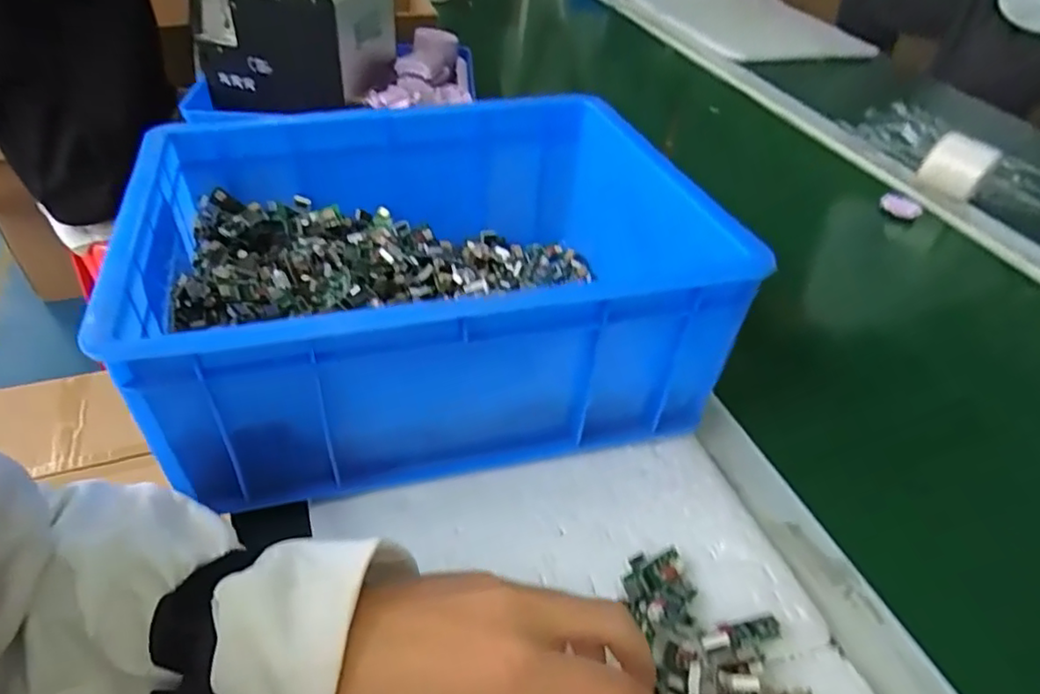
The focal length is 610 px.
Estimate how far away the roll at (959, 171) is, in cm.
66.3
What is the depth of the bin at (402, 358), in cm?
42.0
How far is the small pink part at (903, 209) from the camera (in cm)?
65.1
